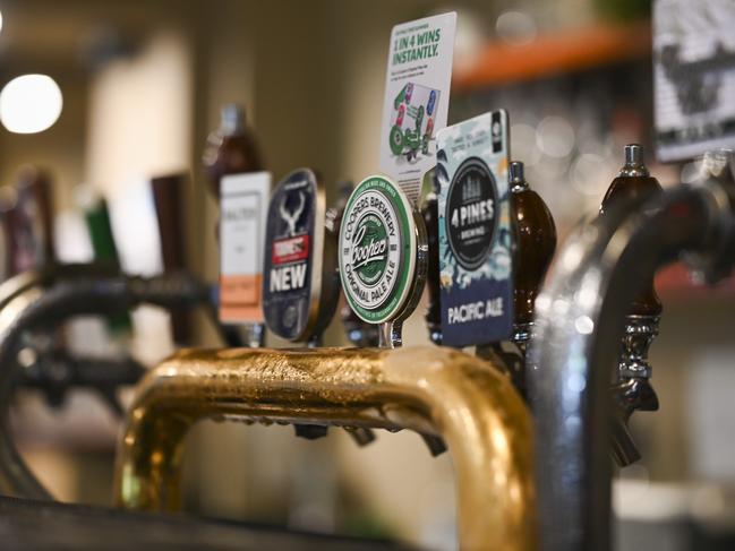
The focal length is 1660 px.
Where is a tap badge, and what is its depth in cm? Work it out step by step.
Location: (475, 232)
Edges: (475, 119), (475, 343)
Size in the image = 343 − 119 = 224 px
Real size ≈ 13.5 cm
Depth = focal length × real size / size in the image = 1660 × 13.5 / 224 = 100.0 cm
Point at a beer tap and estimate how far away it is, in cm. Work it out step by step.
Location: (637, 318)
Edges: (630, 463), (634, 144)
Size in the image = √((634 − 630)² + (463 − 144)²) = 319 px
Real size ≈ 19.6 cm
Depth = focal length × real size / size in the image = 1660 × 19.6 / 319 = 102.0 cm
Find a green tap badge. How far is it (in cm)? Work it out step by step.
Location: (378, 251)
Edges: (377, 177), (379, 323)
Size in the image = √((379 − 377)² + (323 − 177)²) = 146 px
Real size ≈ 9.4 cm
Depth = focal length × real size / size in the image = 1660 × 9.4 / 146 = 106.9 cm
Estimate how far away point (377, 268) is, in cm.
106.3
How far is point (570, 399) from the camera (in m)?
0.86
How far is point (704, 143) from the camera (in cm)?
108.0
